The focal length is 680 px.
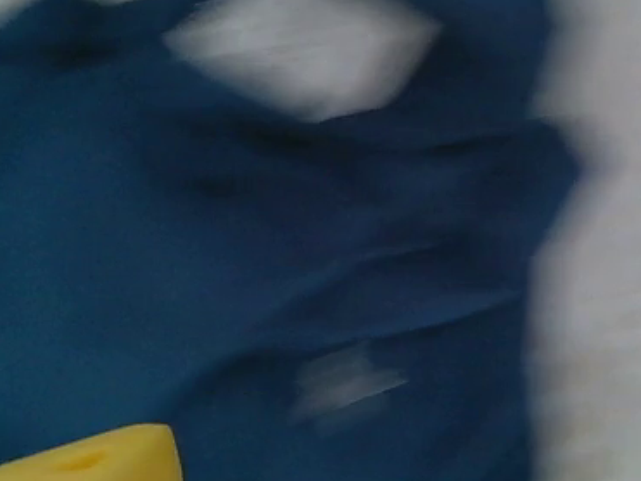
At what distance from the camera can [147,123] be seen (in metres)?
0.26

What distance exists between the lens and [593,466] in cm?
22.5

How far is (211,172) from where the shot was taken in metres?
0.26

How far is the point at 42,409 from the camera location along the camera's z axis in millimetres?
245

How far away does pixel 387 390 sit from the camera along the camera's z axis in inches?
9.45

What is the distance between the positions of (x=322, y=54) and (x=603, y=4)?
4.41 inches

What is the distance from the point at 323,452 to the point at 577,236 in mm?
118

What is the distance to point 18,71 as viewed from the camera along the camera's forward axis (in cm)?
25.7

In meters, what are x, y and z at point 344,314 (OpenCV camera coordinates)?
(0.009, 0.026, 0.245)

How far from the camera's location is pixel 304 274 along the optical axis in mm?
251

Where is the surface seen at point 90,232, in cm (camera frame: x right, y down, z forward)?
(-8.3, -0.3, 26.0)

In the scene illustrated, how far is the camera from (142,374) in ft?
0.81

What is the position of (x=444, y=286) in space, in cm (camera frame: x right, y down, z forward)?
(4.5, 1.6, 24.2)

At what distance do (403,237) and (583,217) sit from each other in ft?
0.22

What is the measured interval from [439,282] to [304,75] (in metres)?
0.09

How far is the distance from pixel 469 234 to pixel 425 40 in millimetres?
75

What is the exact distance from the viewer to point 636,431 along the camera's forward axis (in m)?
0.23

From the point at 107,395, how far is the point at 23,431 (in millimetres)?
29
